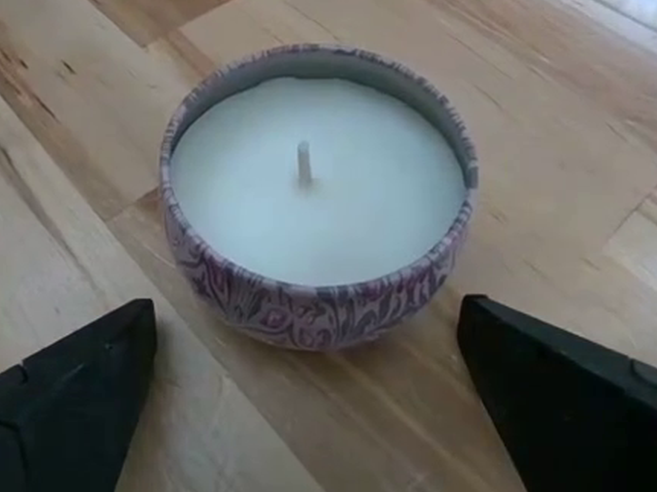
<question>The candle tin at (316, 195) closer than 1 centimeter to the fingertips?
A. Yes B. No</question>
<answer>B.</answer>
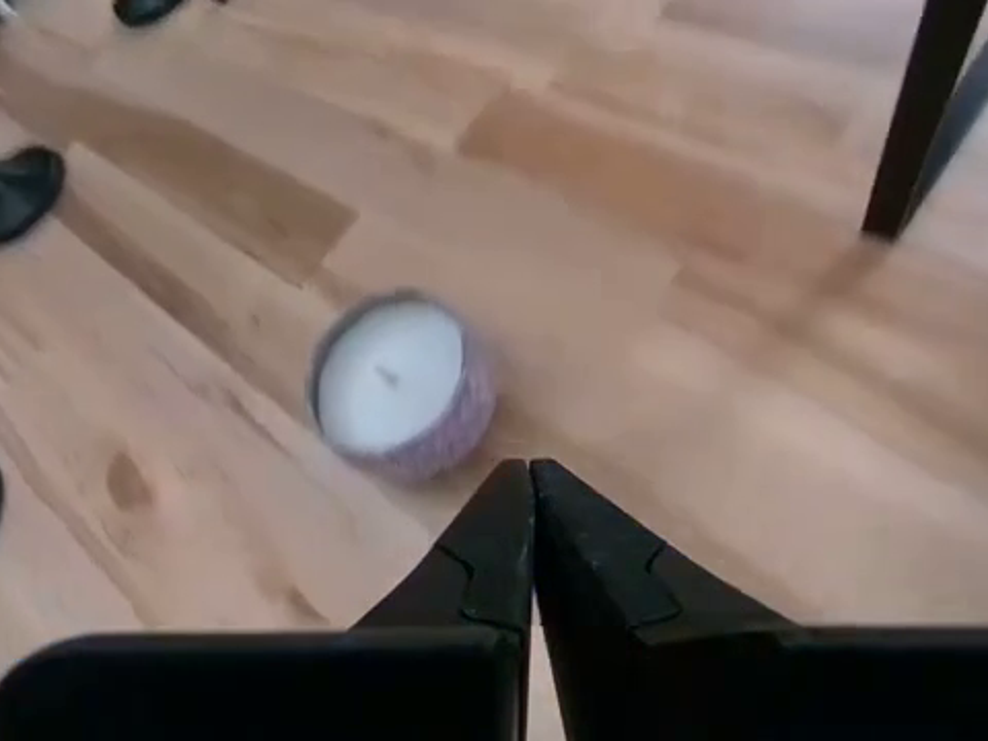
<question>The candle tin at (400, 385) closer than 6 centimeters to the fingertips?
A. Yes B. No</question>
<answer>B.</answer>
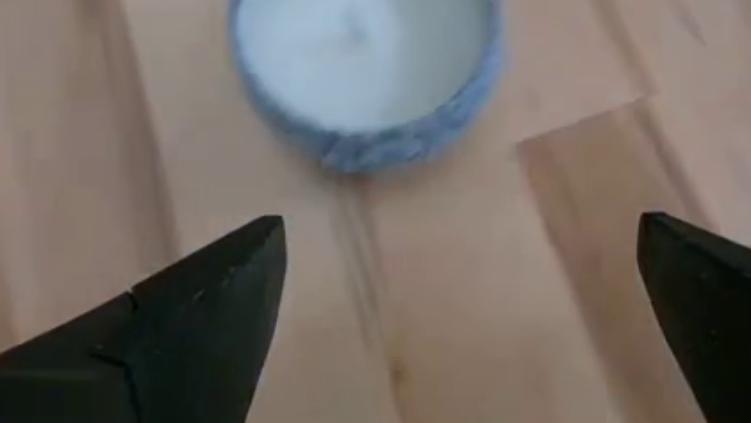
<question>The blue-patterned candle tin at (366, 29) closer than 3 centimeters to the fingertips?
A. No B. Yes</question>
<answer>A.</answer>
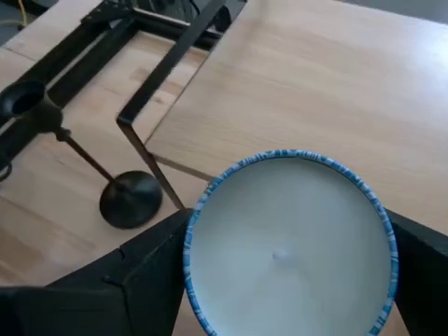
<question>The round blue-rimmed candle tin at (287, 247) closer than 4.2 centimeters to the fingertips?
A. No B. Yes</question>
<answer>B.</answer>
